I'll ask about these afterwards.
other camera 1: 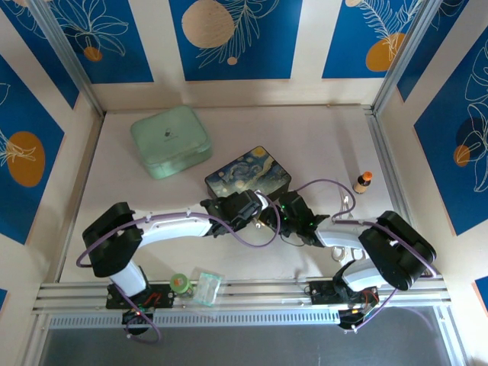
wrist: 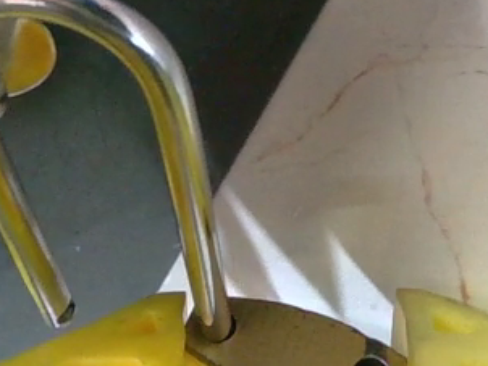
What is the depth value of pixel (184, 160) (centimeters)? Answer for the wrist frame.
7.5 cm

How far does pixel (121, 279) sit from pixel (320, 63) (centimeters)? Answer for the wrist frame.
6.0 cm

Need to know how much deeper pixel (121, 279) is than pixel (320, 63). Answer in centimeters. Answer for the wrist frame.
3.0 cm

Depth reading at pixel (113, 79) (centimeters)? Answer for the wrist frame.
10.0 cm

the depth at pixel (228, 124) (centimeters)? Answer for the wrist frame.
11.2 cm

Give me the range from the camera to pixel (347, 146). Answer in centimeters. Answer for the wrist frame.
10.0 cm

